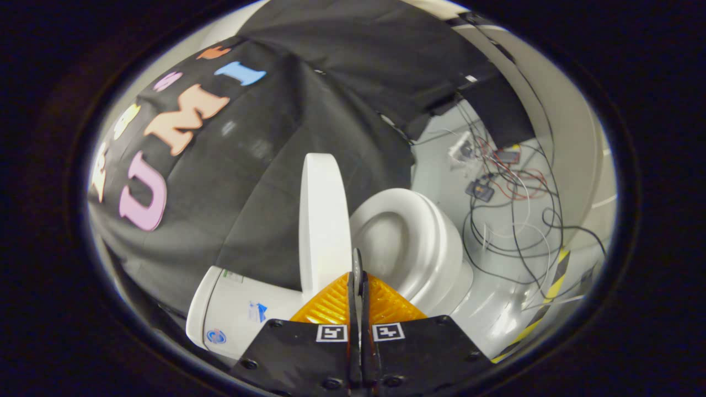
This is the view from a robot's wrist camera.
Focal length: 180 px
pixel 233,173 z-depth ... 578 mm
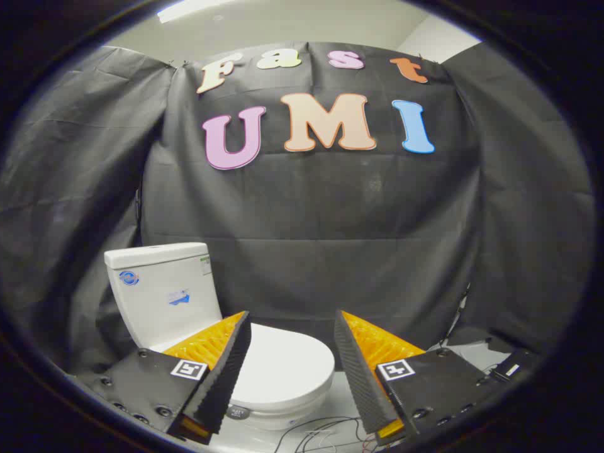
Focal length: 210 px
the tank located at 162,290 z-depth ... 452 mm
